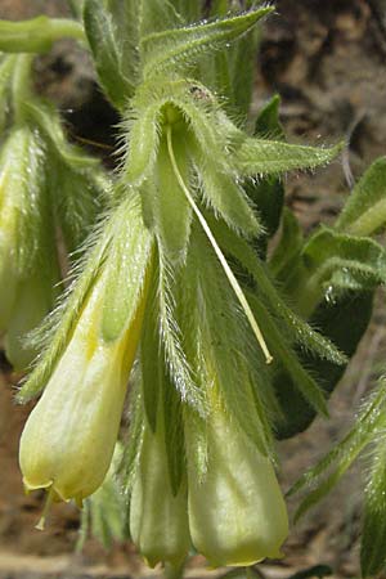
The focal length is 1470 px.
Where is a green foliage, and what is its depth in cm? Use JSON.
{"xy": [192, 43], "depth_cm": 14.5}
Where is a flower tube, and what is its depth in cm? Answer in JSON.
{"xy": [81, 407], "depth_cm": 13.4}
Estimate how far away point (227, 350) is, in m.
0.145
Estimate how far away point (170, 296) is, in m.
0.144
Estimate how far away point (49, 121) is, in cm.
18.0
